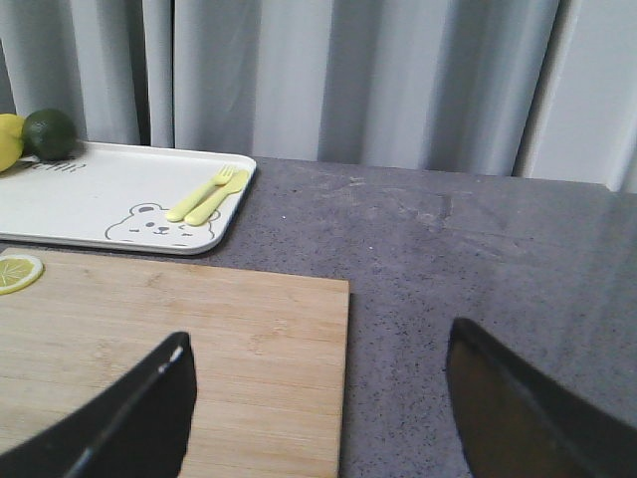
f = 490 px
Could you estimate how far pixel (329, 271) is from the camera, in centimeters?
49.4 cm from the camera.
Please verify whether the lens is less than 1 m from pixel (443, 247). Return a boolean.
True
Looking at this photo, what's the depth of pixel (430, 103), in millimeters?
It's about 712 mm away.
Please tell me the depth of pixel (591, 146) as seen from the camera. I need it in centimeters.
Close to 70.8 cm.
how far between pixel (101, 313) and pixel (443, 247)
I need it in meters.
roughly 0.354 m
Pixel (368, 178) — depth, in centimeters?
Roughly 71.5 cm.
